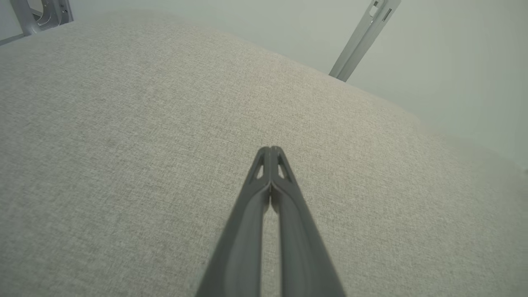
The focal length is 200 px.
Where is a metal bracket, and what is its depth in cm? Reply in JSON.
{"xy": [373, 25], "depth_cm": 59.4}
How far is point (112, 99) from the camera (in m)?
0.185
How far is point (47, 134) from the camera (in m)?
0.145
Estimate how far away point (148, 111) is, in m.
0.188
